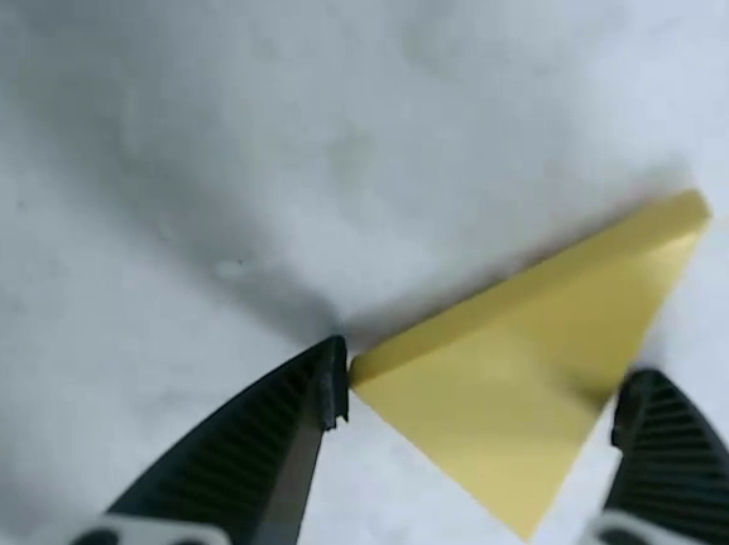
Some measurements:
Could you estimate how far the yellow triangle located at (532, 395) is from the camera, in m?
0.131 metres
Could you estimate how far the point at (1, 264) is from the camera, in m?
0.134 metres
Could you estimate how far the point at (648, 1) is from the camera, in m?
0.082 metres
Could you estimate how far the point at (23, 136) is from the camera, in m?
0.111 metres
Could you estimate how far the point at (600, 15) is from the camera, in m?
0.085 metres
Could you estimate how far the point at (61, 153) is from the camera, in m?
0.113 metres
